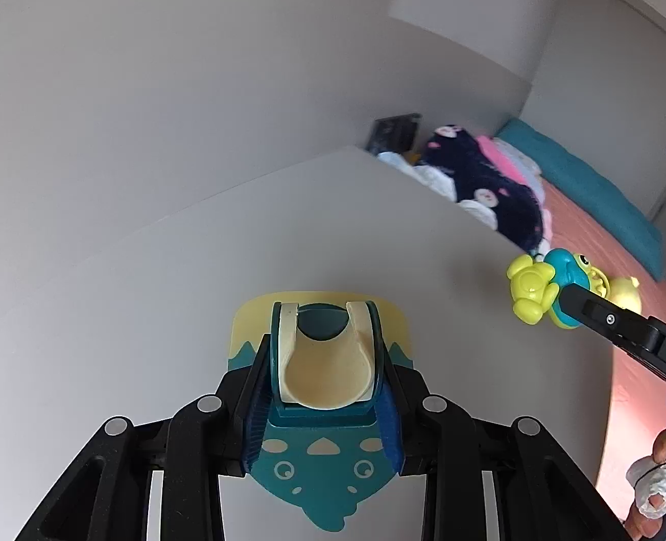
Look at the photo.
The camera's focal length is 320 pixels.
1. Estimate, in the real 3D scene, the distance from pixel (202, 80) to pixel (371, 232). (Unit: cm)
22.7 cm
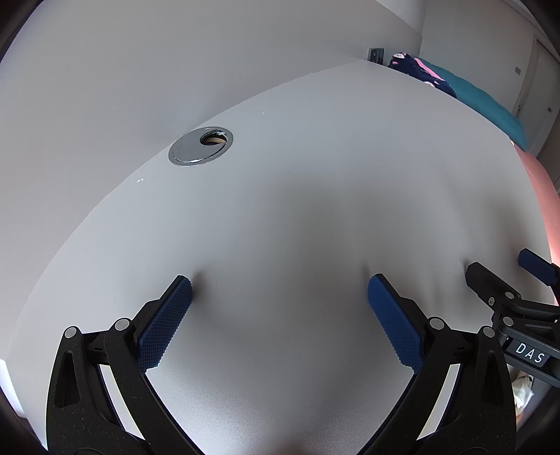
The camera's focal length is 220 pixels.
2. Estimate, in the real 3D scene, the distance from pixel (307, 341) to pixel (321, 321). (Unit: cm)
1.4 cm
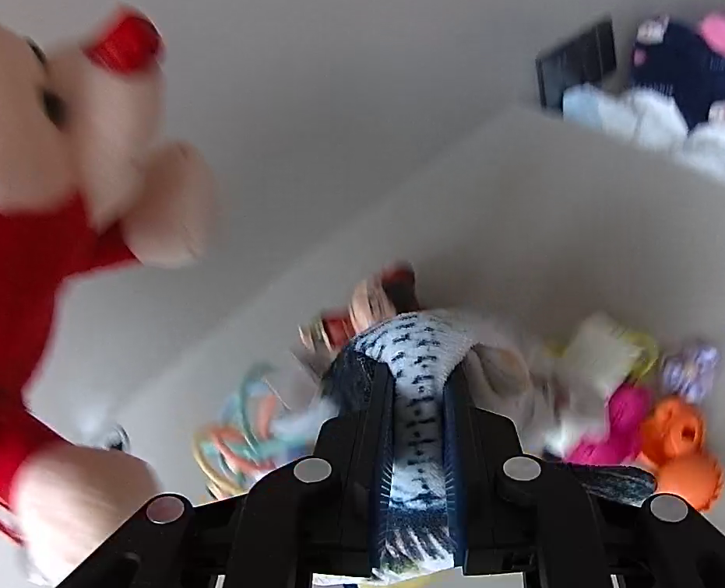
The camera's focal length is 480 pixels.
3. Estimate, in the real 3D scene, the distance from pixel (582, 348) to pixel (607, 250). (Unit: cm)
11.2 cm
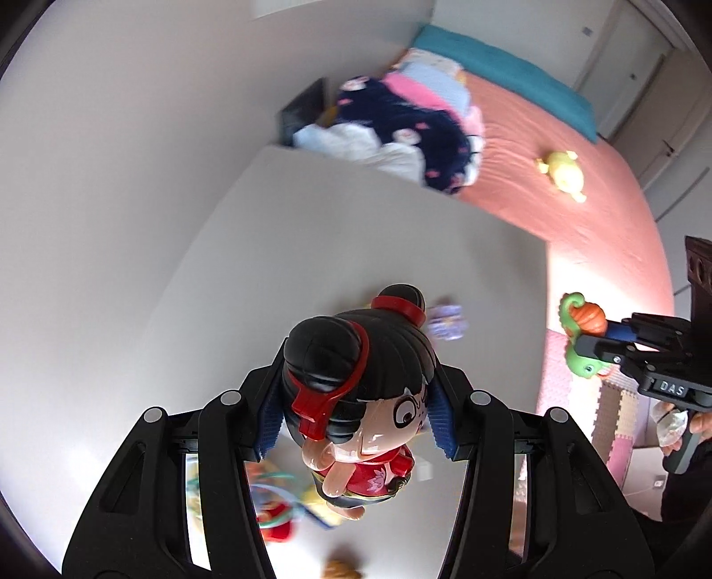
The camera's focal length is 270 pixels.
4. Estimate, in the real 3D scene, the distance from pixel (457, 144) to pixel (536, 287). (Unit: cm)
32.9 cm
